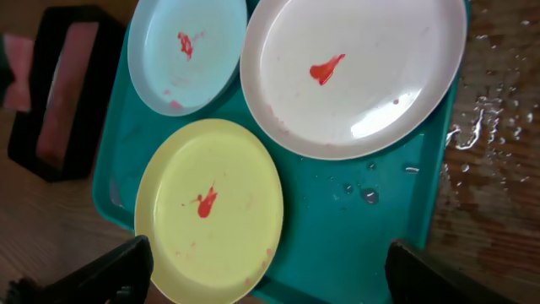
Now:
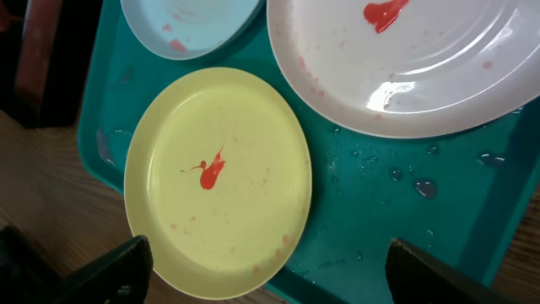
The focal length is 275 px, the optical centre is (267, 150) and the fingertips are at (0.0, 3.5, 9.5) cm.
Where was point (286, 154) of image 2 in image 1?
[263, 182]
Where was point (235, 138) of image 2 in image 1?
[224, 173]
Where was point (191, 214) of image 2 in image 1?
[192, 241]
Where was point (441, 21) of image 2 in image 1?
[362, 75]
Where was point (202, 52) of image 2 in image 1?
[195, 109]
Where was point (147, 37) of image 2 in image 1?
[151, 100]
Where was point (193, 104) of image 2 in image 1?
[190, 149]
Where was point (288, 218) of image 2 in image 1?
[269, 233]
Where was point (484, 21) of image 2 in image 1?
[389, 74]
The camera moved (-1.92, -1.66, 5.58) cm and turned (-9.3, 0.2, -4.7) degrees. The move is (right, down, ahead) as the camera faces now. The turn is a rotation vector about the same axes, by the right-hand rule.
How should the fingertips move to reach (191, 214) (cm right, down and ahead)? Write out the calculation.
Match in image 1: (192, 241)
Lens distortion: small
Corrected for the turn = (192, 241) rotated by (9.3, -0.2, 4.7) degrees = (189, 188)
Shift in y = 188 − 214 = -26 px
Pixels from centre = 188 − 150 = 38 px
Depth = (focal length × move down − pixels from centre × move ahead) ÷ shift = (275 × (-1.66) − 38 × 5.58) ÷ (-26) = (-456.5 − 212.04) ÷ (-26) = -668.54 ÷ (-26) = 25.7 cm
Right of the camera = (x − centre x) × depth ÷ focal length = (191 − 267) × 25.7 ÷ 275 = -7.1 cm
Down from the camera = (y − centre y) × depth ÷ focal length = (214 − 150) × 25.7 ÷ 275 = 6.0 cm
Offset = (right, down, depth) − fingertips = (-7.1, 6.0, 25.7) − (0.0, 3.5, 9.5) = (-7.1, 2.5, 16.2) cm
Between the fingers? no
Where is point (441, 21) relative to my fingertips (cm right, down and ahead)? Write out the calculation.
Match in image 1: (362, 75)
Lens distortion: small
Corrected for the turn = (362, 75) rotated by (9.3, -0.2, 4.7) degrees = (374, 33)
Shift in x = 374 − 441 = -67 px
Pixels from centre = 374 − 267 = 107 px
Depth = (focal length × move right − pixels from centre × move ahead) ÷ shift = (275 × (-1.92) − 107 × 5.58) ÷ (-67) = (-528 − 597.06) ÷ (-67) = -1125.06 ÷ (-67) = 16.8 cm
Right of the camera ≈ 10.8 cm
Down from the camera ≈ -8.0 cm
Offset = (right, down, depth) − fingertips = (10.8, -8.0, 16.8) − (0.0, 3.5, 9.5) = (10.8, -11.5, 7.3) cm
Between the fingers? no
